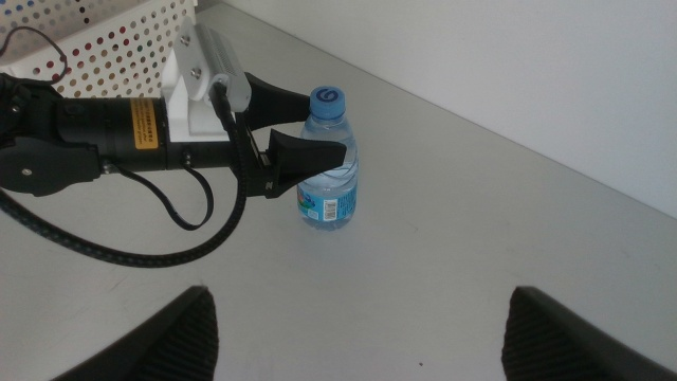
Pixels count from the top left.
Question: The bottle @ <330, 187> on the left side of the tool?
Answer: Yes.

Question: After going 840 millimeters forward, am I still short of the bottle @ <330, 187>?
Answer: No.

